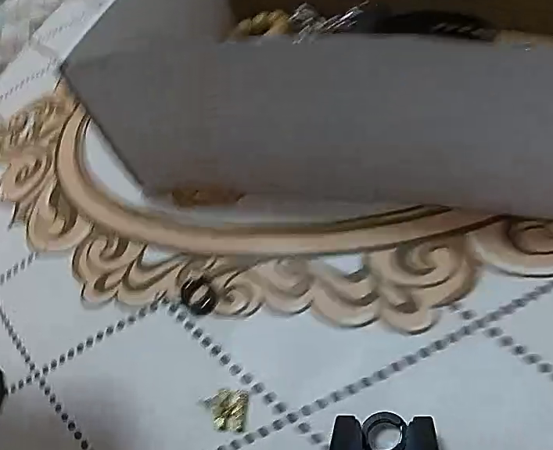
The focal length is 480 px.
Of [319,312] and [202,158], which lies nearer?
[319,312]

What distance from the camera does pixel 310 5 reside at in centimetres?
22.7

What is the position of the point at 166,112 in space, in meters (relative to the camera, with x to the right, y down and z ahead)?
(-0.036, -0.037, 0.151)

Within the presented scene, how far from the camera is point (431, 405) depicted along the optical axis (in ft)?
0.40

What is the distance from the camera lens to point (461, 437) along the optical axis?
113mm

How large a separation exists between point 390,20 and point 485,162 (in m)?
0.09

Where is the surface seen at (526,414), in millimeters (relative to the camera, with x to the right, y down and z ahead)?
(67, 51, 111)

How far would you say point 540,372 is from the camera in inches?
4.57

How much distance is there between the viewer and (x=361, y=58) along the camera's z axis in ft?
0.37

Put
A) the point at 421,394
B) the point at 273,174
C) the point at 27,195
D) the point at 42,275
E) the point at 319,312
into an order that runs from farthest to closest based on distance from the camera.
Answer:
the point at 27,195
the point at 42,275
the point at 273,174
the point at 319,312
the point at 421,394

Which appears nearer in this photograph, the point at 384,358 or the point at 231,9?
the point at 384,358

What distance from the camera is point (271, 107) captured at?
138 mm

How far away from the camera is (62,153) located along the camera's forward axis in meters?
0.23

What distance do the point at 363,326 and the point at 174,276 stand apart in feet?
0.23

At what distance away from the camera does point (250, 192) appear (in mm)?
178

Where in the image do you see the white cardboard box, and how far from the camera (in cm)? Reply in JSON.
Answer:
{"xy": [370, 128], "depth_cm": 13.5}

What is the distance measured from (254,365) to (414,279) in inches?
2.19

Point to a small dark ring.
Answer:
(385, 435)

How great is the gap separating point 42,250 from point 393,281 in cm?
15.0
